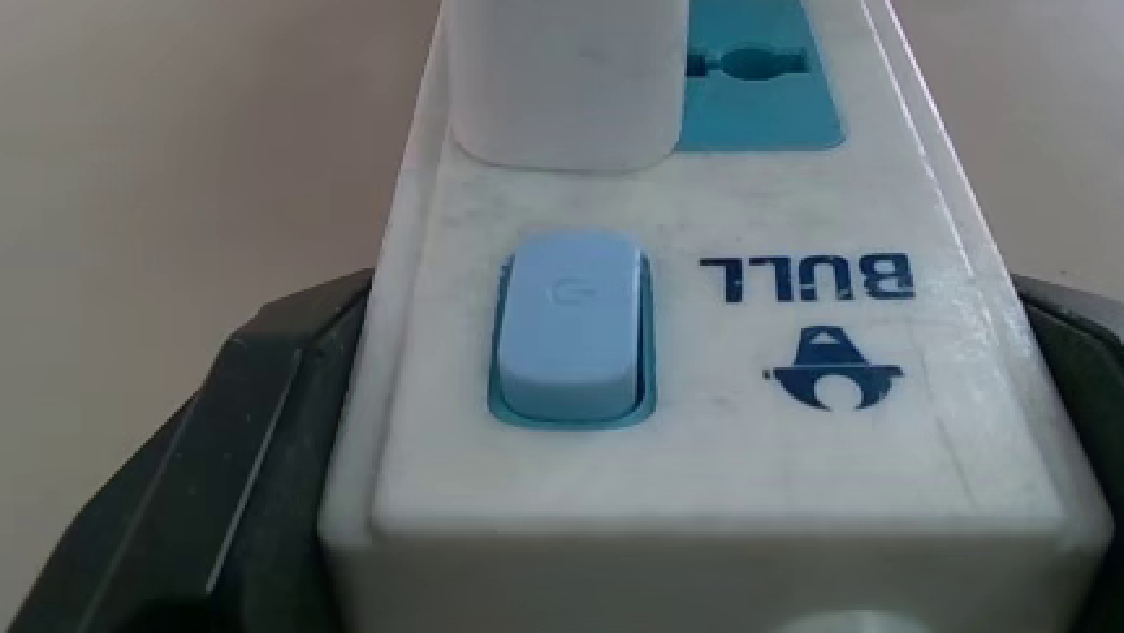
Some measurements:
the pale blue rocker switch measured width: 1.2 centimeters
